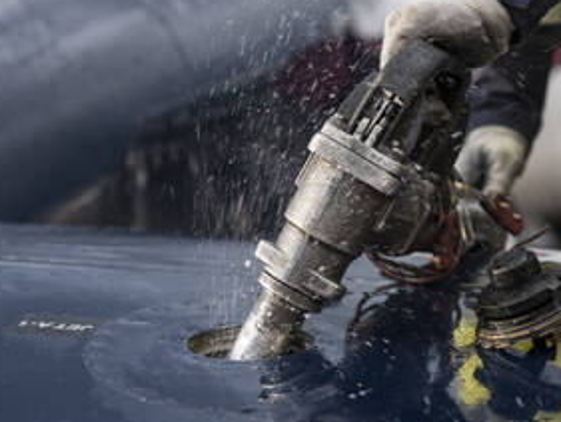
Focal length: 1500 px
**Question:** what depth is the fuel cap at pixel <526, 299> at
Answer in metres.
**Answer:** 1.163 meters

**Question:** Edge to edge, how wide is the fuel nozzle at pixel <366, 195>, in metres?
**Answer:** 0.131 meters

**Question:** How much distance separates the camera from the fuel nozzle at pixel <366, 195>, in metres?
**Answer:** 1.122 meters

